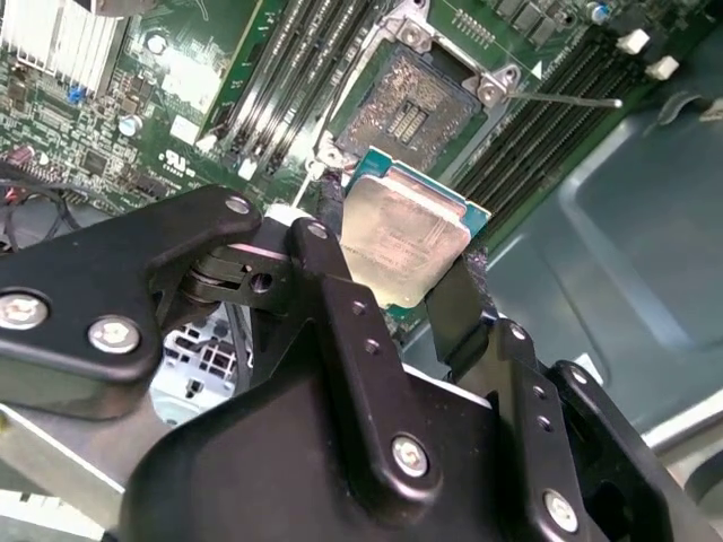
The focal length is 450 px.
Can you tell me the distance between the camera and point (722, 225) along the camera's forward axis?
0.16 meters

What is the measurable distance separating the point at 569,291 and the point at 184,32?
0.22m

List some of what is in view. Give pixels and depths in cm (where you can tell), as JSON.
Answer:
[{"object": "cpu", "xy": [404, 230], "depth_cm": 14.3}, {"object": "thin locking lever", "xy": [565, 99]}]

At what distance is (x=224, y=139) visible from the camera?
0.23 meters

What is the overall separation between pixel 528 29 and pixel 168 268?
198 mm

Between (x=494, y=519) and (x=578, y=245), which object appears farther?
(x=578, y=245)

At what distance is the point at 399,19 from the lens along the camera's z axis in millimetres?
202

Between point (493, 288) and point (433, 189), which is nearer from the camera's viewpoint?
point (433, 189)

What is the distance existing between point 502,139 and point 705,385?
14.7cm

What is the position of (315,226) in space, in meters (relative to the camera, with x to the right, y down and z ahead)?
(-0.011, -0.010, 0.111)

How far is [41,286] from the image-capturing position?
0.200 feet

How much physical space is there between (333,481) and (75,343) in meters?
0.04

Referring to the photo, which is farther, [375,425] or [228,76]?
[228,76]

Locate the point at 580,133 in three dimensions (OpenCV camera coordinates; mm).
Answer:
(114, -70, 230)

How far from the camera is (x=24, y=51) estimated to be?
0.21m

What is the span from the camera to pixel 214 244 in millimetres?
93

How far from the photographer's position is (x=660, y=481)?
3.45 inches

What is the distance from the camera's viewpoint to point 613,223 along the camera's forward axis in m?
0.21
